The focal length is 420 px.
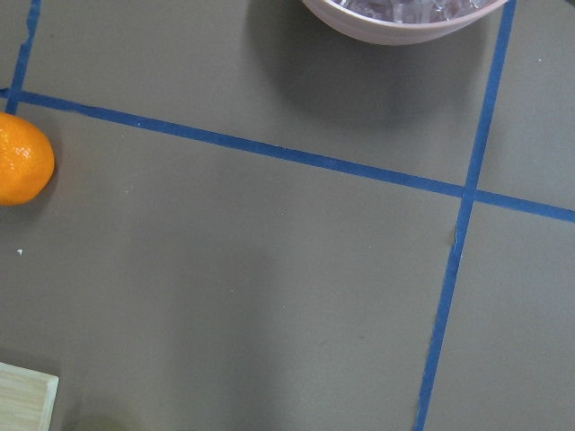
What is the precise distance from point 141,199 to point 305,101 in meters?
0.17

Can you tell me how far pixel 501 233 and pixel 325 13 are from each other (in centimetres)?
22.8

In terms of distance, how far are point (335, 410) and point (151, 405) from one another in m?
0.16

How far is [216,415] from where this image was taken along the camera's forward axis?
1.162 feet

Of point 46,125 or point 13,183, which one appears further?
point 46,125

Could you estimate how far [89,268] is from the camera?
0.36 m

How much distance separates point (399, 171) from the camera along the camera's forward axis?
13.92 inches

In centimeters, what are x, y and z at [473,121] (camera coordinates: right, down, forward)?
(15.7, -7.9, 35.3)

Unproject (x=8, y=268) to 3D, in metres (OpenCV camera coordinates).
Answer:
(-0.242, 0.047, 0.358)

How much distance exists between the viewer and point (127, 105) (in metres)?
0.36

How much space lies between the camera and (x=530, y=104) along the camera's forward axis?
0.35 metres

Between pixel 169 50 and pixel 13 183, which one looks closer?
pixel 13 183

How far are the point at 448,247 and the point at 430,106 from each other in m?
0.12

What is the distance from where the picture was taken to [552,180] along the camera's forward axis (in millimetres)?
351

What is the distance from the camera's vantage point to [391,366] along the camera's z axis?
0.35 m

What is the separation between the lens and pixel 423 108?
35.4 cm

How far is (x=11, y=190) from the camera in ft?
1.04

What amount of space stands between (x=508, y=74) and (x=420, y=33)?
131 millimetres

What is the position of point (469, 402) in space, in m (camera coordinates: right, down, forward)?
(0.153, 0.159, 0.350)

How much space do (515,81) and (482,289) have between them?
17.9 centimetres

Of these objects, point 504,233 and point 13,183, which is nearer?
point 13,183
